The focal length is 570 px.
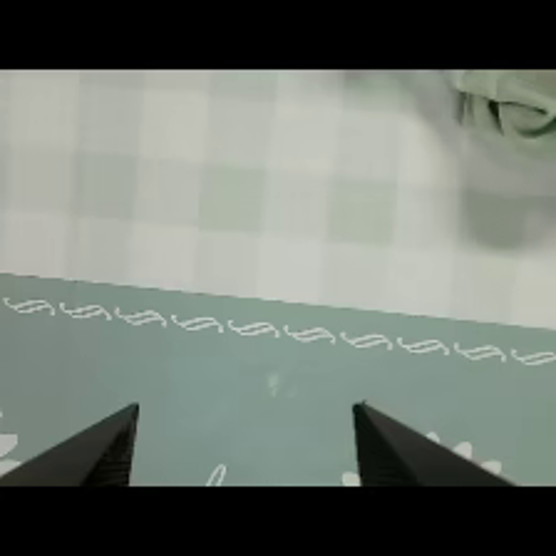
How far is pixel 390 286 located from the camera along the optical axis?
36.7 centimetres

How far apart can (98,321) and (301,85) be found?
0.653ft

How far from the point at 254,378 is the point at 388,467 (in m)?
0.212

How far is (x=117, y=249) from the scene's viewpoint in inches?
14.49

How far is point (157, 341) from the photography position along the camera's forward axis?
372 mm

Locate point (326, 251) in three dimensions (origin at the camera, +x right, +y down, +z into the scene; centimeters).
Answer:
(5.5, -3.7, 36.6)

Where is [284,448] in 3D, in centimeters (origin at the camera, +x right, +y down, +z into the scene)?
(2.8, 9.2, 37.6)

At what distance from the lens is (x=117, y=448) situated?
0.170 meters

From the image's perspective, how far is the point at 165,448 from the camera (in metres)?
0.377

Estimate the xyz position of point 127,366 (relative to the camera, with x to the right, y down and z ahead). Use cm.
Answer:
(-7.5, 3.8, 37.4)

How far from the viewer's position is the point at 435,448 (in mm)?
155

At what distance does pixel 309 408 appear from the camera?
1.228ft

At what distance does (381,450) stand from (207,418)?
21.9 centimetres

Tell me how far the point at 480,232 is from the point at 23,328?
302mm

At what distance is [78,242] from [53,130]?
0.072 m

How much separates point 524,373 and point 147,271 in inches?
9.97

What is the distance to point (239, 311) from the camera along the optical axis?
37.1 centimetres

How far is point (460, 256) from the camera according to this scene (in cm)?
36.5
